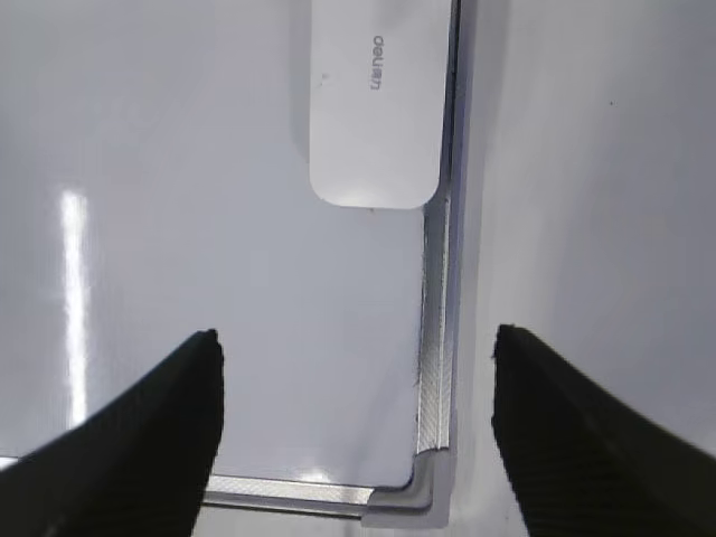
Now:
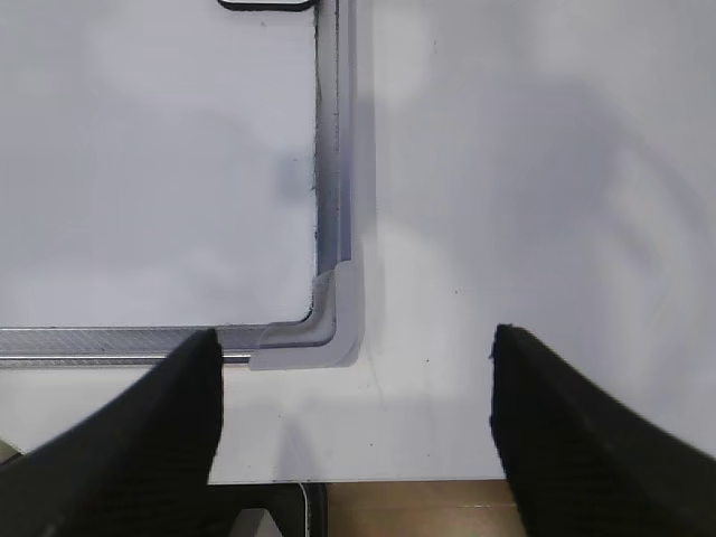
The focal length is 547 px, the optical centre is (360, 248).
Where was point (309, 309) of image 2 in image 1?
[409, 477]
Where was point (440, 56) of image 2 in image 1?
[548, 245]
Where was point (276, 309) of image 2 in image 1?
[383, 473]
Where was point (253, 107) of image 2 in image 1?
[364, 297]
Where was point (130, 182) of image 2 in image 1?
[261, 358]
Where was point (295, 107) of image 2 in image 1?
[403, 299]
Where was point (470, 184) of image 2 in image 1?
hidden
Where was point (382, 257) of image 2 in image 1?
[473, 430]
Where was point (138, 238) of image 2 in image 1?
[270, 405]
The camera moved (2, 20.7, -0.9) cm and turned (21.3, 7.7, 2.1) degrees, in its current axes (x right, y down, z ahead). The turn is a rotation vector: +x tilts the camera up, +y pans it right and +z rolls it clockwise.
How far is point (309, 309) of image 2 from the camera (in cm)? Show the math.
Same point in image 1: (409, 477)
Lens distortion: small
Without the rotation = (409, 477) rotated by (-21.3, -7.7, -2.1) degrees = (353, 773)
Shift in y = 773 - 309 = 464 px
Pixels from centre = 773 - 248 = 525 px
Depth = (focal length · move down - pixels from centre · move ahead) / shift = (547 · 20.7 - 525 · (-0.9)) / 464 = (11322.9 - (-472.5)) / 464 = 11795.4 / 464 = 25.4 cm
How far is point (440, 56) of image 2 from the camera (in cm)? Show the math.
Same point in image 1: (548, 245)
Lens distortion: small
Without the rotation = (548, 245) rotated by (-21.3, -7.7, -2.1) degrees = (481, 448)
Shift in y = 448 - 56 = 392 px
Pixels from centre = 448 - 248 = 200 px
Depth = (focal length · move down - pixels from centre · move ahead) / shift = (547 · 20.7 - 200 · (-0.9)) / 392 = (11322.9 - (-180)) / 392 = 11502.9 / 392 = 29.3 cm
